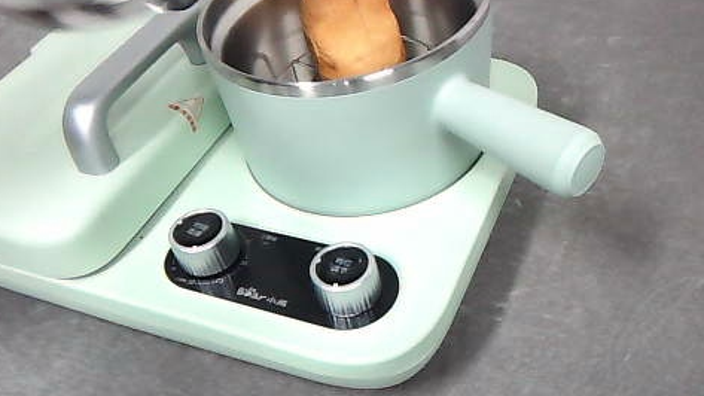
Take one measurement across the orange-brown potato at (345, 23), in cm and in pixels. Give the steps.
Actual size ~ 4.9 cm
Endpoints: (306, 36), (392, 8)
Size in the image = sqrt((392 - 306)**2 + (36 - 8)**2) = 90 px
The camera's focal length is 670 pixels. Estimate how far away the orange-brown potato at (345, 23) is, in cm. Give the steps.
Depth = focal length * actual size / size in the image = 670 * 4.9 / 90 = 36.5 cm
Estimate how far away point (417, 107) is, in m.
0.33
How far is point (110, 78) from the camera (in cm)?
36.6
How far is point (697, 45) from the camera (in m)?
0.52
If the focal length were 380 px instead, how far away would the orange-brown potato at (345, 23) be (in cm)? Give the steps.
Depth = focal length * actual size / size in the image = 380 * 4.9 / 90 = 20.7 cm
